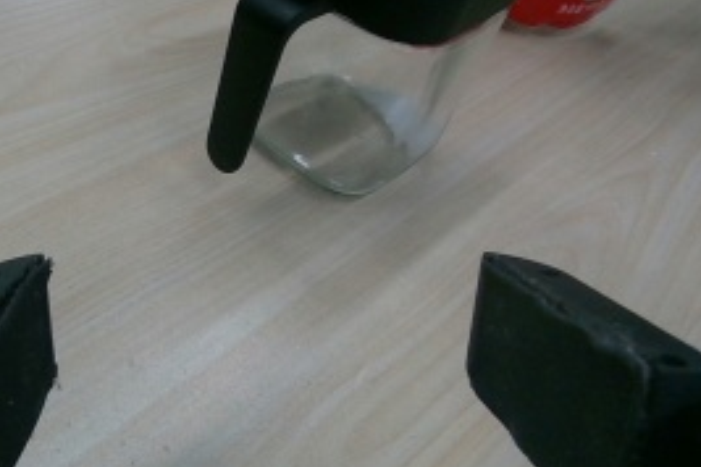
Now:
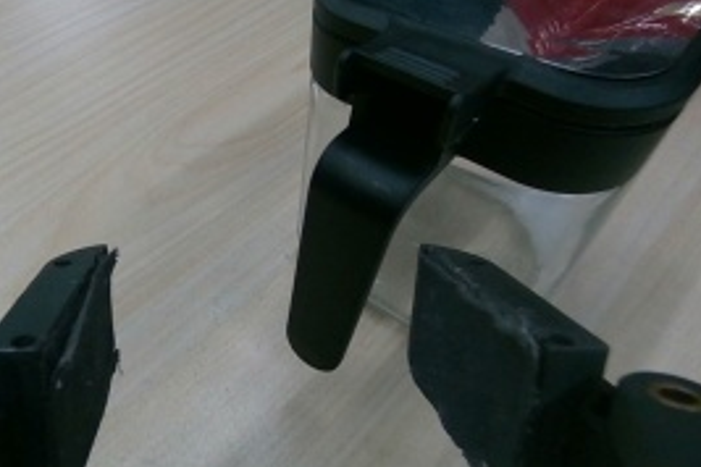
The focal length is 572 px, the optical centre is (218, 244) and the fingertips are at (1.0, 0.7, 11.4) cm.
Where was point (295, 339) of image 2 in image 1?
[211, 149]
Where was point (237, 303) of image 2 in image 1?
[171, 143]
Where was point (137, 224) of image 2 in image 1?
[103, 81]
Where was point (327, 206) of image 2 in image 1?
[242, 24]
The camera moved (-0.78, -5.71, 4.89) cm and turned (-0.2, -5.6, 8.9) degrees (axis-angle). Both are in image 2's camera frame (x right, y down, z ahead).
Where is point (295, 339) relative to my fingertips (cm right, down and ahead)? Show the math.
Match in image 1: (211, 149)
Lens distortion: small
Corrected for the turn = (211, 149) rotated by (0.2, 5.6, -8.9) degrees = (252, 145)
Shift in y = 145 - 339 = -194 px
Pixels from centre = 145 - 244 = -99 px
Depth = (focal length * move down - pixels from centre * move ahead) / shift = (572 * (-5.71) - (-99) * 4.89) / (-194) = (-3266.12 - (-484.11)) / (-194) = -2782.01 / (-194) = 14.3 cm
Right of the camera = (x - centre x) * depth / focal length = (295 - 218) * 14.3 / 572 = 1.9 cm
Down from the camera = (y - centre y) * depth / focal length = (339 - 244) * 14.3 / 572 = 2.4 cm
Offset = (right, down, depth) - fingertips = (1.9, 2.4, 14.3) - (1.0, 0.7, 11.4) = (0.9, 1.7, 2.9) cm
Between the fingers? no
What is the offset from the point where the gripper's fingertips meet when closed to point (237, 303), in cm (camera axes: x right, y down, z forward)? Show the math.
Match in image 1: (171, 143)
Lens distortion: small
Corrected for the turn = (171, 143) rotated by (0.2, 5.6, -8.9) degrees = (212, 146)
Shift in y = 146 - 303 = -157 px
Pixels from centre = 146 - 244 = -98 px
Depth = (focal length * move down - pixels from centre * move ahead) / shift = (572 * (-5.71) - (-98) * 4.89) / (-157) = (-3266.12 - (-479.22)) / (-157) = -2786.9 / (-157) = 17.8 cm
Right of the camera = (x - centre x) * depth / focal length = (237 - 218) * 17.8 / 572 = 0.6 cm
Down from the camera = (y - centre y) * depth / focal length = (303 - 244) * 17.8 / 572 = 1.8 cm
Offset = (right, down, depth) - fingertips = (0.6, 1.8, 17.8) - (1.0, 0.7, 11.4) = (-0.4, 1.1, 6.4) cm
Between the fingers? no
